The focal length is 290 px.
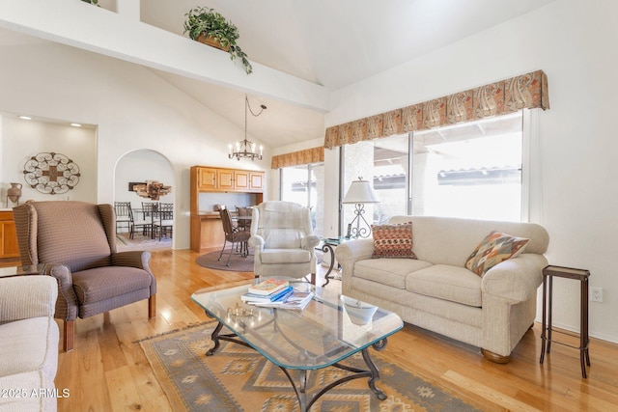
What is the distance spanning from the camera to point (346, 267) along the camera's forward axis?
2855 mm

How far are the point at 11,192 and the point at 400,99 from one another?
699 cm

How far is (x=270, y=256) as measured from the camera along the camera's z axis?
342 cm

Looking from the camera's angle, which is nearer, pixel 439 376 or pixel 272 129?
pixel 439 376

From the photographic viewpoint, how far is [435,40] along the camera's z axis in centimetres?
326

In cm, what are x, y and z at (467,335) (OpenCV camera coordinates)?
(113, 92, 203)

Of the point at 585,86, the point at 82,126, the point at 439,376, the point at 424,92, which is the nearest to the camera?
the point at 439,376

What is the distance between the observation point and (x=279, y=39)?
3959 mm

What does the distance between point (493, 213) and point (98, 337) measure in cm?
389

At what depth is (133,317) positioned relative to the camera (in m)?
2.62

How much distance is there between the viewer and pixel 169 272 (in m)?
4.24

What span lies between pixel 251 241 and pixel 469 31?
337cm

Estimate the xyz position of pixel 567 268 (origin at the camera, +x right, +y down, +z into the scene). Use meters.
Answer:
(1.82, 0.44, 2.02)

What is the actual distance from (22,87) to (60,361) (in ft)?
16.9

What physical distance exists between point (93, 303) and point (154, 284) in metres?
0.52

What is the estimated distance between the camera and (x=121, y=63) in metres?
5.60

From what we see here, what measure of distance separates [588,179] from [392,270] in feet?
5.86

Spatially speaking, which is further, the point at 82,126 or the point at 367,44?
the point at 82,126

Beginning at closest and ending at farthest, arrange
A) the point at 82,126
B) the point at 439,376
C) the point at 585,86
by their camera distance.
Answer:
1. the point at 439,376
2. the point at 585,86
3. the point at 82,126

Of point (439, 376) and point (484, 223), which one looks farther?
point (484, 223)

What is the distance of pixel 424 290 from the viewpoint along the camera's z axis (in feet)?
7.39

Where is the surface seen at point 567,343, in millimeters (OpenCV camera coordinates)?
(2022, 1074, 2238)

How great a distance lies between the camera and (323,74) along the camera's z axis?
433 cm
